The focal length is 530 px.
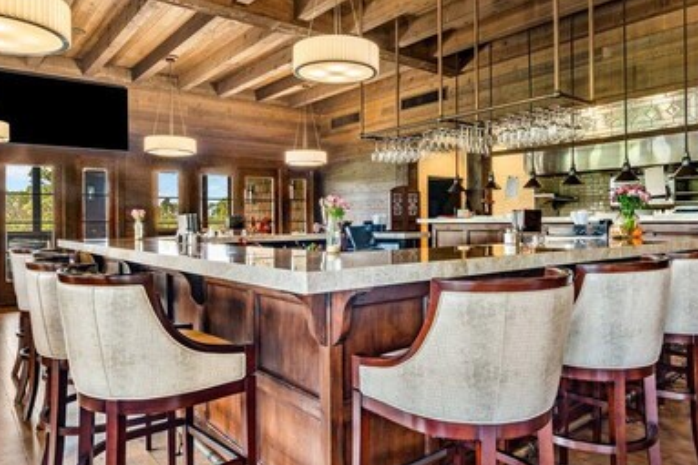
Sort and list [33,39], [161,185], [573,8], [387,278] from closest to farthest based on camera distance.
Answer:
[387,278], [33,39], [573,8], [161,185]

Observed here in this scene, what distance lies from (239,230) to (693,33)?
5.75 m

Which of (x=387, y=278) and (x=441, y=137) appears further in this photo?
(x=441, y=137)

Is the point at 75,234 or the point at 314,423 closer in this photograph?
the point at 314,423

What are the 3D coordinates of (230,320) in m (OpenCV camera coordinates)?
(-0.58, 0.43, 2.64)

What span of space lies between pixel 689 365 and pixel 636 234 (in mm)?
1122

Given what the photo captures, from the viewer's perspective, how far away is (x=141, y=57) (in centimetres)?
790

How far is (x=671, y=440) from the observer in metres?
2.88

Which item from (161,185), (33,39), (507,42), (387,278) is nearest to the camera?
(387,278)

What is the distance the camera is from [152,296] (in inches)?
67.4

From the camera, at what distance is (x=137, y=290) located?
5.50 ft

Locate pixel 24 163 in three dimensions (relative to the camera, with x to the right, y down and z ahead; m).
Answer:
(-4.74, -1.02, 7.78)

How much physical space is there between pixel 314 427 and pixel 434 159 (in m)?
8.17

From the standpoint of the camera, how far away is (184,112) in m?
9.13

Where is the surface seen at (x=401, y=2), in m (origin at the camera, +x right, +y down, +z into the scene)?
(0.56, -2.44, 5.54)

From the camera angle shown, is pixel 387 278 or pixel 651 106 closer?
pixel 387 278

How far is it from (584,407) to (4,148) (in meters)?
8.04

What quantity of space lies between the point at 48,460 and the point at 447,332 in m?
2.03

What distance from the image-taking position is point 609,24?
6.48 m

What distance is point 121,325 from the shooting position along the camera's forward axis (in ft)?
5.50

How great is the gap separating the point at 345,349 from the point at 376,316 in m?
0.20

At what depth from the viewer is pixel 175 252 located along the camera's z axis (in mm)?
2691

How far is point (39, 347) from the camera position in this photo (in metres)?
2.36
